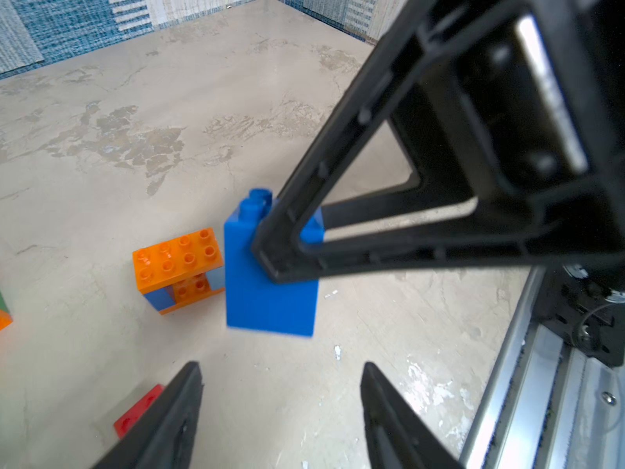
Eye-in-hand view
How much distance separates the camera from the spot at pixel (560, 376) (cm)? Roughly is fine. ~27 cm
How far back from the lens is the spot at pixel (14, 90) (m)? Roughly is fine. ~0.33 m
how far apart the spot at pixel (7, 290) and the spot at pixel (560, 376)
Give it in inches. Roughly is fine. ~20 in
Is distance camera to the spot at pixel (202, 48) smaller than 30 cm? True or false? False
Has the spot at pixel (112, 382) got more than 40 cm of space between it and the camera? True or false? False
